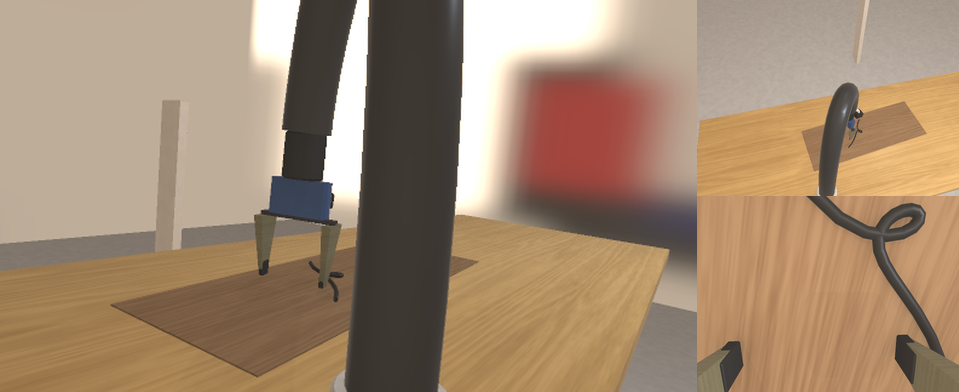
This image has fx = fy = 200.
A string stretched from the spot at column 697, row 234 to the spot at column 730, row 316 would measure 0.044 m.
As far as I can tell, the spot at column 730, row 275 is 0.102 m from the camera.
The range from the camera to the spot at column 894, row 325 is 0.114 m.
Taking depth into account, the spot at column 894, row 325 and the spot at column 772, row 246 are 0.080 m apart.
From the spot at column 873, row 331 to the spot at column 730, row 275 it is 0.083 m.
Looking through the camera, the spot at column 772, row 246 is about 0.099 m away.
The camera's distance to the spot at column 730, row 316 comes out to 0.109 m.
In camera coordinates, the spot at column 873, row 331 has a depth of 0.115 m.
